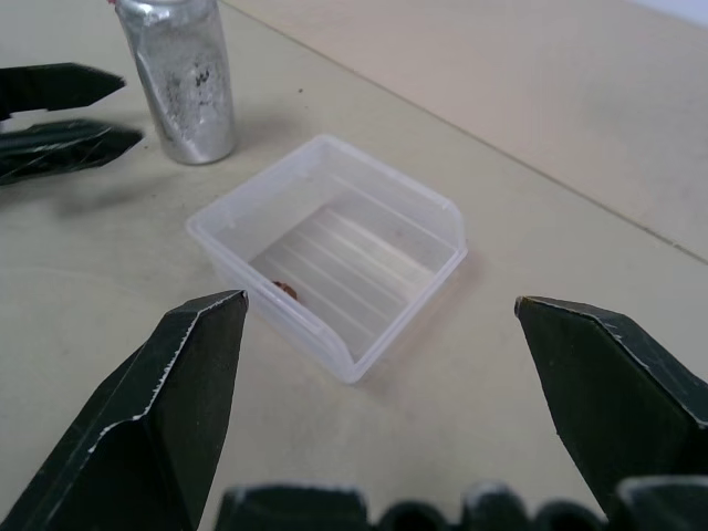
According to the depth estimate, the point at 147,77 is 10.8 inches from the camera.
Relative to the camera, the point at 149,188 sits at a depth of 12.4 inches.
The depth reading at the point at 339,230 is 11.8 inches.
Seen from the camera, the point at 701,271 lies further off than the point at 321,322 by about 3.2 inches.
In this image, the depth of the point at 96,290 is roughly 10.2 inches.
